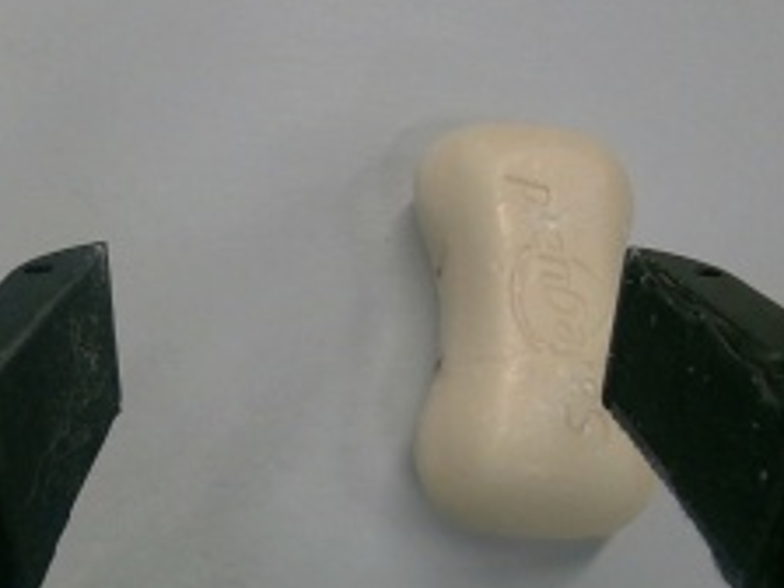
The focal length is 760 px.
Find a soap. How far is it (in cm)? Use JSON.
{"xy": [519, 330], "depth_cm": 15.5}
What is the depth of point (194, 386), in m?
0.177
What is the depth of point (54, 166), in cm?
18.8
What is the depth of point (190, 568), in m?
0.166
